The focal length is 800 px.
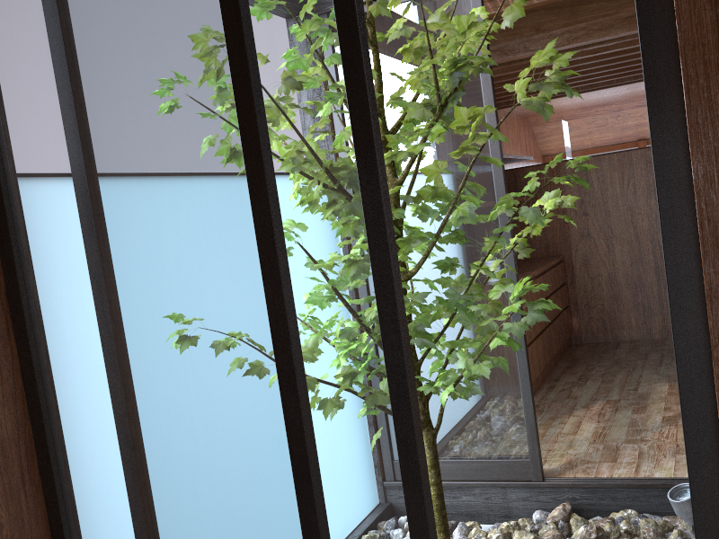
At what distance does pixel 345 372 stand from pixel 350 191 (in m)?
0.38

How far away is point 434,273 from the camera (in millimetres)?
3711

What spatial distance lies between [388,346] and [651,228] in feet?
17.6

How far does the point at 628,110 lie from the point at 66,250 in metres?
5.55

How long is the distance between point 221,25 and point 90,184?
49cm

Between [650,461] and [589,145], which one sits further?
[589,145]

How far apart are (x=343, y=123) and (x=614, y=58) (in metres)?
4.40

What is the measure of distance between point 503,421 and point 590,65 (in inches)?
117

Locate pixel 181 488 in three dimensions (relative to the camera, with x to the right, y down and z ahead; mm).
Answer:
(-412, 506, 1822)

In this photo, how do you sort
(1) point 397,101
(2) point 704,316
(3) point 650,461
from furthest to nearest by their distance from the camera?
(3) point 650,461 → (1) point 397,101 → (2) point 704,316

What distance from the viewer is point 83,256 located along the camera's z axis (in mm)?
1855

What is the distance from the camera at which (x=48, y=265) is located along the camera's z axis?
1.90 m

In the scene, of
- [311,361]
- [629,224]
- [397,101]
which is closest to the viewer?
[311,361]

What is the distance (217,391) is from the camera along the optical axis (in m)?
1.75

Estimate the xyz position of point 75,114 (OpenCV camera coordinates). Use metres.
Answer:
(-0.65, -0.35, 1.82)

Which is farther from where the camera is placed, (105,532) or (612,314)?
(612,314)

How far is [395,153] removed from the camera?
2.72m

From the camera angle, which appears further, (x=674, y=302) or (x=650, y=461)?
(x=650, y=461)

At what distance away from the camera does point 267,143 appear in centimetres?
164

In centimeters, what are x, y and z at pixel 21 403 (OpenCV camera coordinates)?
(-83, 33, 194)

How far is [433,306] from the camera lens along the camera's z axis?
103 inches

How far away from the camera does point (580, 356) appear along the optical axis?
20.5 feet

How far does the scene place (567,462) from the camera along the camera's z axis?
3.83 metres
